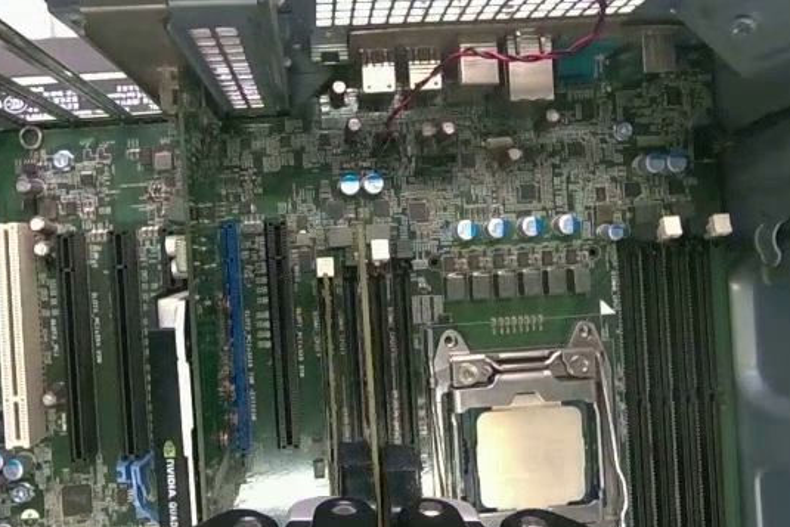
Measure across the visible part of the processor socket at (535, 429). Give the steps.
True span: about 7.5 cm
Edges: (432, 433), (615, 427)
Span in the image = sqrt((615 - 432)^2 + (433 - 427)^2) = 183 px
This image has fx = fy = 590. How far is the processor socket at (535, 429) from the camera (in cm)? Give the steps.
Depth = focal length * true span / span in the image = 590 * 7.5 / 183 = 24.2 cm
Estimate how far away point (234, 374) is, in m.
0.219
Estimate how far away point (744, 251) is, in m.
0.236
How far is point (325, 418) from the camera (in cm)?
23.5
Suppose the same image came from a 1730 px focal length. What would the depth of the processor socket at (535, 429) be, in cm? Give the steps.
Depth = focal length * true span / span in the image = 1730 * 7.5 / 183 = 70.9 cm
